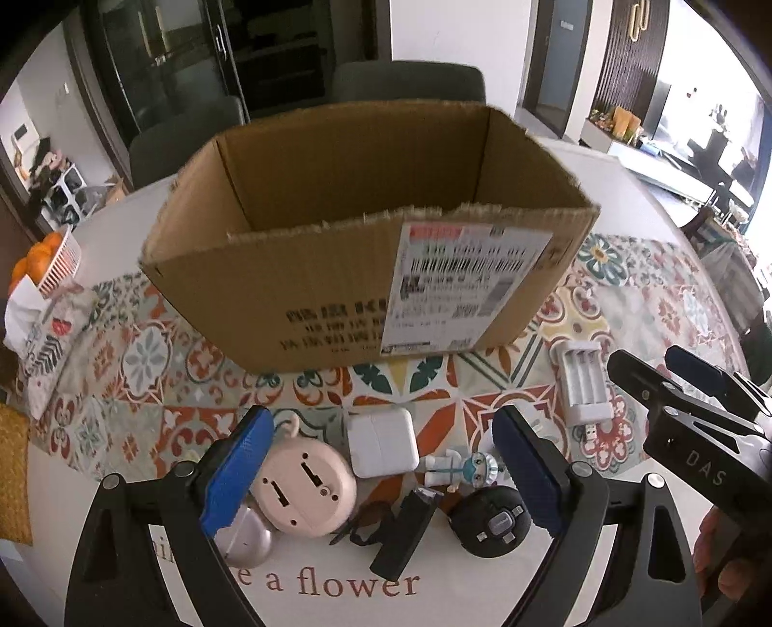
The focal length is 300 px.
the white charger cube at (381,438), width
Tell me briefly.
For the white charger cube at (381,438), the width is 4.4 centimeters.
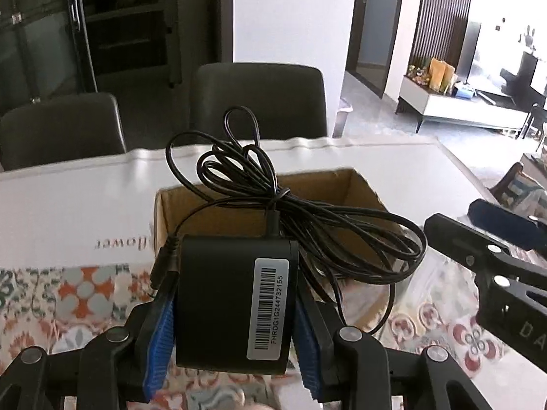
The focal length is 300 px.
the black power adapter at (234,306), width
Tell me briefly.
For the black power adapter at (234,306), the width is 4.1 centimeters.
